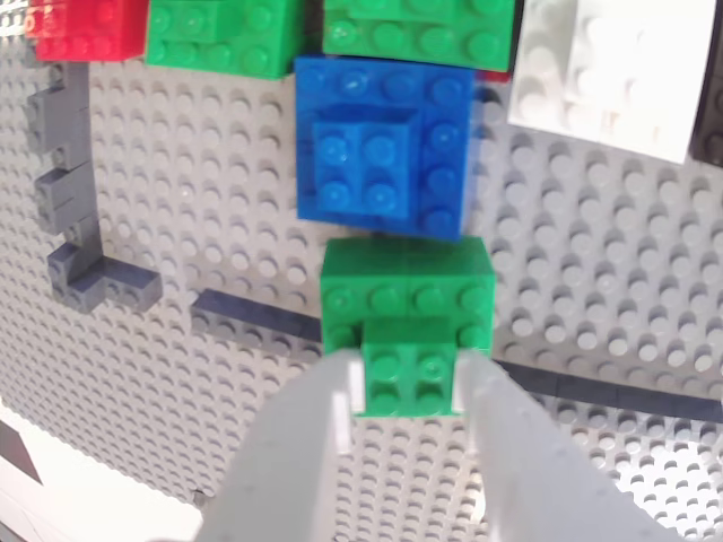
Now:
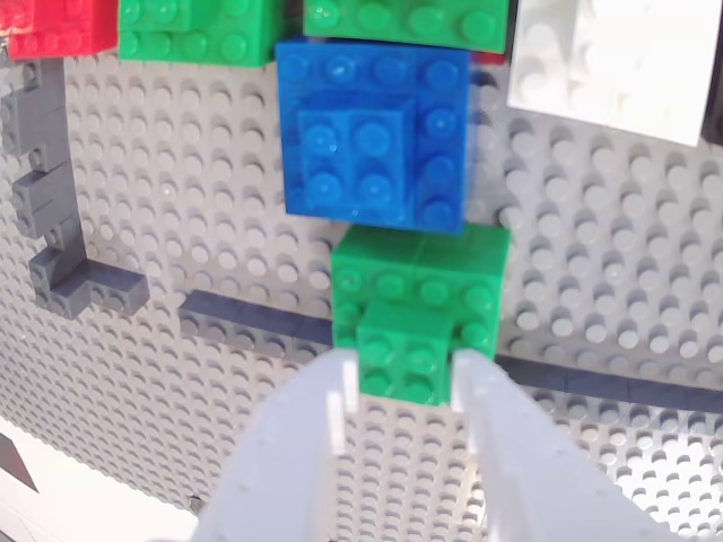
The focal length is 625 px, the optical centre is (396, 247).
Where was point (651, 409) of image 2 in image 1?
[638, 415]
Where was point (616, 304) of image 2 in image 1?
[607, 313]
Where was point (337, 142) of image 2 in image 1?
[347, 153]
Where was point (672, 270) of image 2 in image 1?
[662, 281]
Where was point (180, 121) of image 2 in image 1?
[200, 126]
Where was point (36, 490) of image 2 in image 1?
[40, 482]
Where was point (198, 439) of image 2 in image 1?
[203, 434]
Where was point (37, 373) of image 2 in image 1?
[48, 366]
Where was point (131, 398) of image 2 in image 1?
[140, 392]
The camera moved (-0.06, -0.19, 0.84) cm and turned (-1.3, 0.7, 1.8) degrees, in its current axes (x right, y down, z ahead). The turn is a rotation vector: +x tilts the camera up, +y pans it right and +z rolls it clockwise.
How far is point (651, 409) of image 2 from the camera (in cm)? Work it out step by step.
Same point in image 1: (638, 415)
Lens distortion: too large to triangulate
Estimated depth ≈ 12.9 cm
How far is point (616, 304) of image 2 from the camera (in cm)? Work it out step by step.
Same point in image 1: (607, 313)
Lens distortion: too large to triangulate
Estimated depth ≈ 12.9 cm
